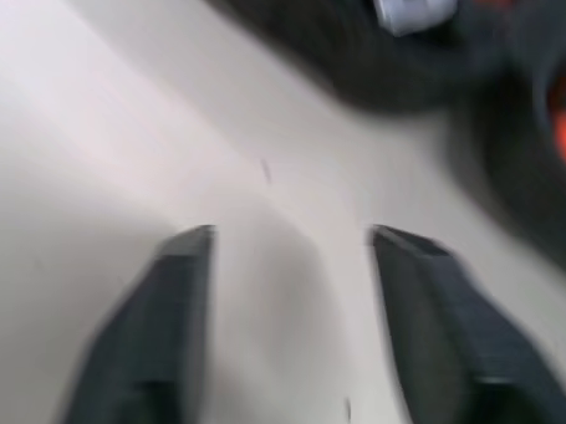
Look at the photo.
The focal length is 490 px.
deeper of pixel (409, 256) and pixel (487, 67)	pixel (487, 67)
pixel (45, 210) depth (from camera)	0.106m
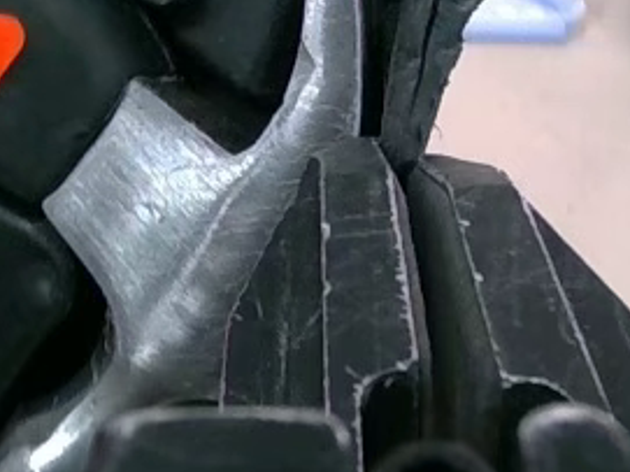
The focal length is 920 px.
deeper of pixel (382, 145) and pixel (512, 324)	pixel (382, 145)
pixel (147, 370) depth (from camera)	0.123m
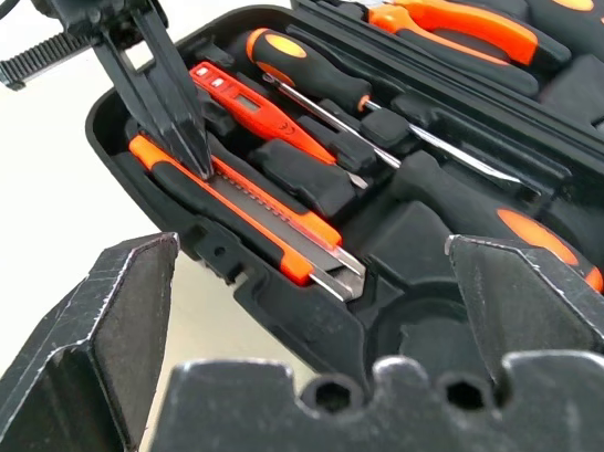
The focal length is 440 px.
deeper of pixel (454, 203) and pixel (412, 13)	pixel (412, 13)
pixel (412, 357) depth (from camera)	0.156m
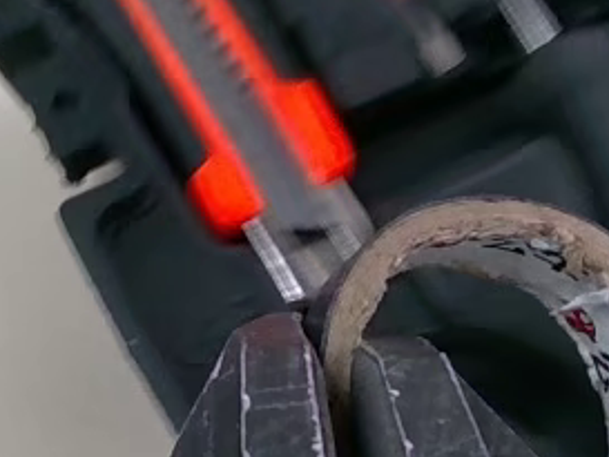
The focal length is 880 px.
deeper of pixel (344, 333) and pixel (250, 230)	pixel (250, 230)
pixel (186, 335) depth (from camera)	0.139m
